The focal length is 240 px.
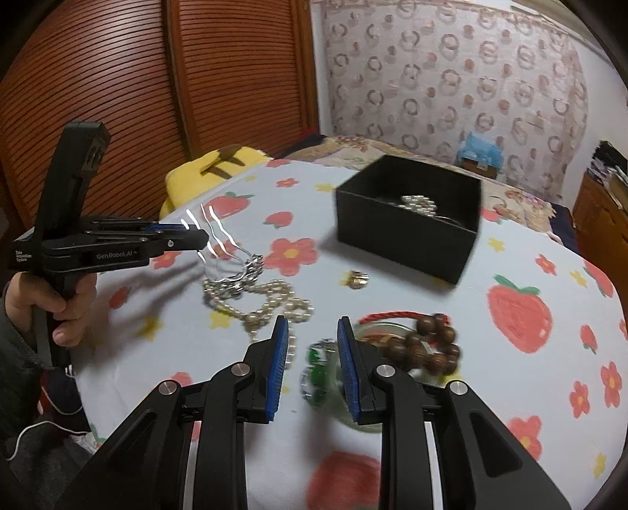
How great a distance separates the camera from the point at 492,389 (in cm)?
11.5

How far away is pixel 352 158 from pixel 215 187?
93.1 centimetres

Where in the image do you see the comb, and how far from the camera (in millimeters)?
(230,255), 245 millimeters

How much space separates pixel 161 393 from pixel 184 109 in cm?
93.9

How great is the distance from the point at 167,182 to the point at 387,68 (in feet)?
6.325

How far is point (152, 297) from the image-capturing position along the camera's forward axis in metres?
0.209

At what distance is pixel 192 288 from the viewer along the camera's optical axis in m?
0.214

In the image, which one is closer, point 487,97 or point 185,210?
point 185,210

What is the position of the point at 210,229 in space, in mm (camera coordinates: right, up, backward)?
(-131, 46, -289)

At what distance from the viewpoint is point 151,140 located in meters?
0.632

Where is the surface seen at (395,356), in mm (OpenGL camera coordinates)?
(48, -53, -128)

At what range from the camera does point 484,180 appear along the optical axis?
96.5 centimetres

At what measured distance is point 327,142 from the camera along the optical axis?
123.2cm

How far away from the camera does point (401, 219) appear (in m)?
0.182

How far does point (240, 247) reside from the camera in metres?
0.253

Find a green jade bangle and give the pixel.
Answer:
[334, 376]

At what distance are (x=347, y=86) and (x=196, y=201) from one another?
6.853 ft

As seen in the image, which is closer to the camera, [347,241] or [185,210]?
[347,241]

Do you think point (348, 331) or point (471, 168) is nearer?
point (348, 331)
